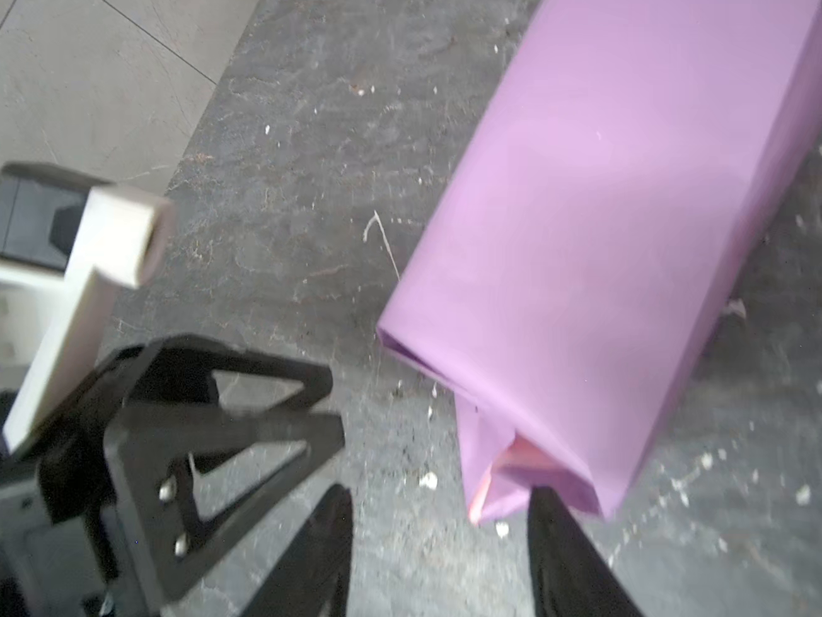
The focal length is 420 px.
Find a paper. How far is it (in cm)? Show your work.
Location: (666, 94)
Edges: (470, 144), (734, 280)
Apparent size = √((734 − 470)² + (280 − 144)²) = 297 px
True size ≈ 13.4 cm
Depth = focal length × true size ÷ apparent size = 420 × 13.4 ÷ 297 = 18.9 cm
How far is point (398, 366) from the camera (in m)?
0.303
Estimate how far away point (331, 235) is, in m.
0.373
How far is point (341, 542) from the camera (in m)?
0.078
